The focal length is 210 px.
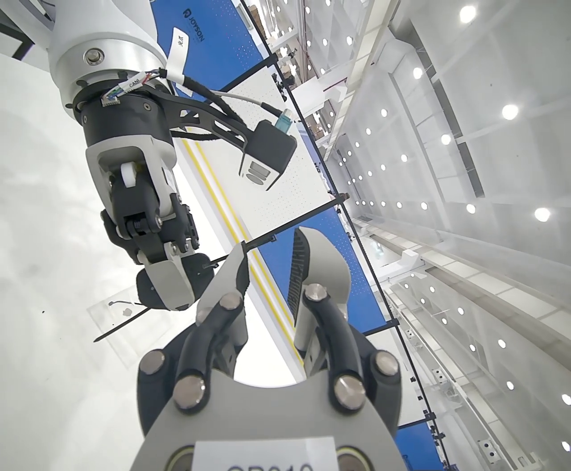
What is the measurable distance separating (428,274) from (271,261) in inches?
222.31

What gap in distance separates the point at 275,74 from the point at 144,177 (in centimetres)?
201.0

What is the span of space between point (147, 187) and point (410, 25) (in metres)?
5.74

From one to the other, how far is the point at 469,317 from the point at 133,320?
6.68 meters

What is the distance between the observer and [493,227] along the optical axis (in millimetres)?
4130

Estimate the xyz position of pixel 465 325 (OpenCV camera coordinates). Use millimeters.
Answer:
(4473, 2207, 5113)

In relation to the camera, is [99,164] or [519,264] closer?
[99,164]

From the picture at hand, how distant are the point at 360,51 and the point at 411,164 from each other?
2943 millimetres

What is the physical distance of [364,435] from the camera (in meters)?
0.06

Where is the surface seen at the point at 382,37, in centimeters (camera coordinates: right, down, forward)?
(205.4, -402.5, 411.3)

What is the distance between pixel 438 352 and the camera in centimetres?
550.4

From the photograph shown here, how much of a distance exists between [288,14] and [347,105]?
3.05 metres

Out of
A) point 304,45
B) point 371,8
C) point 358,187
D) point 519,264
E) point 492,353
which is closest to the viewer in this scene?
point 371,8

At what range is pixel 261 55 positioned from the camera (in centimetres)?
171.0

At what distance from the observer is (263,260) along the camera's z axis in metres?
2.07

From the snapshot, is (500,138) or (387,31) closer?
(500,138)

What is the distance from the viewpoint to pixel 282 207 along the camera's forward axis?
1.90 metres

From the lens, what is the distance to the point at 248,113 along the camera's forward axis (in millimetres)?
1772

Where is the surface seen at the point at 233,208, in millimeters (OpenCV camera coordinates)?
(-429, -223, 1950)

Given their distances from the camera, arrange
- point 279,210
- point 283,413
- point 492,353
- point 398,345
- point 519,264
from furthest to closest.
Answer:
point 492,353, point 519,264, point 398,345, point 279,210, point 283,413

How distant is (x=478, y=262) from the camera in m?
4.56

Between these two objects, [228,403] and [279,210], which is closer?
[228,403]

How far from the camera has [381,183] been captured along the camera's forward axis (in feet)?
24.13
